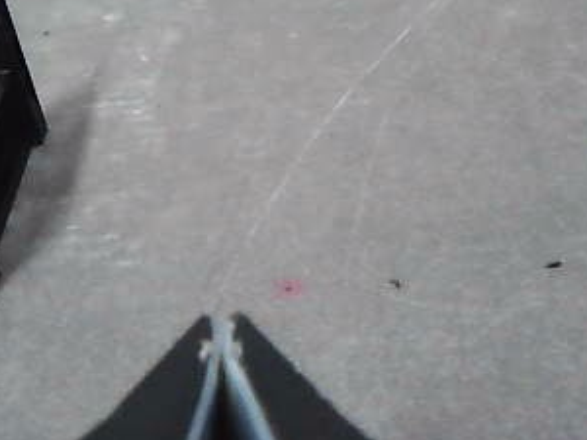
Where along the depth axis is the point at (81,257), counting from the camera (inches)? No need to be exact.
Roughly 13 inches from the viewpoint.
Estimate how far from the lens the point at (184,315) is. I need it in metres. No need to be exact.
The depth is 0.31 metres.
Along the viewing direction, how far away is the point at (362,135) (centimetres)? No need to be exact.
Close to 38 centimetres.
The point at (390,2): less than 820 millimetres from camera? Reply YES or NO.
YES
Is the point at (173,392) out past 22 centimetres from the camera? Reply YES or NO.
NO
